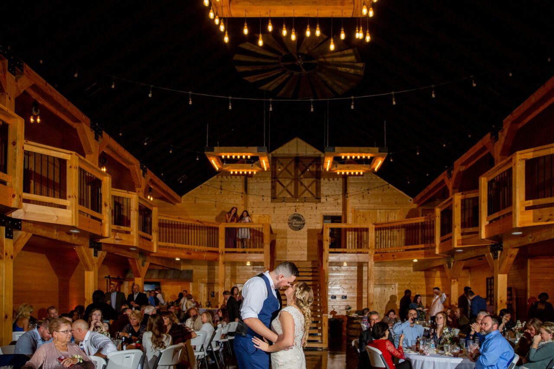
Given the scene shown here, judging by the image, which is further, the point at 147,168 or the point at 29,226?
the point at 147,168

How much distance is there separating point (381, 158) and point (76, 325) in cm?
1027

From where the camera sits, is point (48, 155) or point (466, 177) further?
point (466, 177)

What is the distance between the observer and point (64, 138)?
43.8 feet

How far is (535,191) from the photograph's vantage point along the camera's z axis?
492 inches

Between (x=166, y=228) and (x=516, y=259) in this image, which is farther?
(x=166, y=228)

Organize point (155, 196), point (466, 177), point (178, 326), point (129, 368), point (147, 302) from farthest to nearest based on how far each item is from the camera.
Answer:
point (155, 196) → point (466, 177) → point (147, 302) → point (178, 326) → point (129, 368)

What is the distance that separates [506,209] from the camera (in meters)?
9.79

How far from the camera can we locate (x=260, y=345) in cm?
438

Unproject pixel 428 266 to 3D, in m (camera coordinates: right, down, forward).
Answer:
(4.91, 2.65, 18.53)

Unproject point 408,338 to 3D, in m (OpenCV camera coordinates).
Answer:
(1.99, 2.33, 8.64)

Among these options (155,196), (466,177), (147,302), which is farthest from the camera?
(155,196)

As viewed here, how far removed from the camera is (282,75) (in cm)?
1244

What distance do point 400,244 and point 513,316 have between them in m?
4.66

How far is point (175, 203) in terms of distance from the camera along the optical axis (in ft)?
70.5

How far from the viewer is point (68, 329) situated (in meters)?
5.30

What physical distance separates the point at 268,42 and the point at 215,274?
1175 centimetres

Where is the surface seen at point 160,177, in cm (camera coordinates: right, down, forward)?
(-381, -23, 1870)

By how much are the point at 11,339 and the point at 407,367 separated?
19.2 ft

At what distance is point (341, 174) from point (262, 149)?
717 centimetres

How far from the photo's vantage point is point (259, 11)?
8781mm

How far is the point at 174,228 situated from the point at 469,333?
11.5 meters

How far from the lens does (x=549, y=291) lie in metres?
13.1
